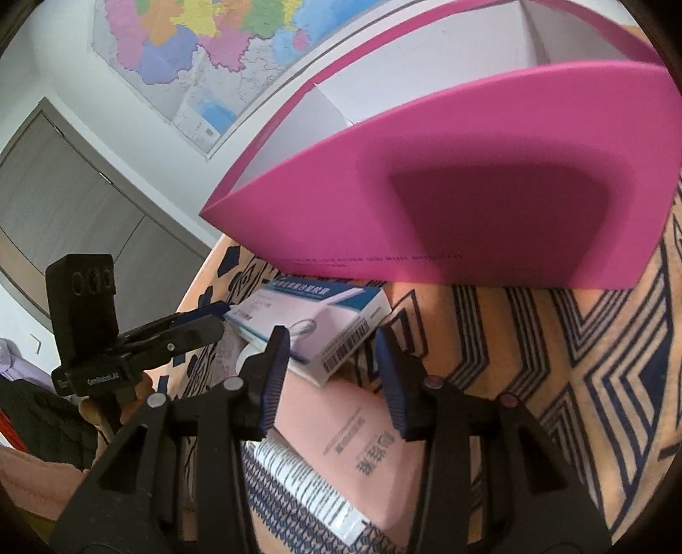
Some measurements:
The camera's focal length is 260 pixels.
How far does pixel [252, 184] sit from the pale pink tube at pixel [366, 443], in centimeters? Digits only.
13.3
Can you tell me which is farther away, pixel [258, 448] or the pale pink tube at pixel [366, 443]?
pixel [258, 448]
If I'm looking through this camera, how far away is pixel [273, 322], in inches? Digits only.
6.3
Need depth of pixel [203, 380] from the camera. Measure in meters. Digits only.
0.250
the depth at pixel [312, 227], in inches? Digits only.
5.6
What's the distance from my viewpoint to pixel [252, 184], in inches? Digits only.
4.8
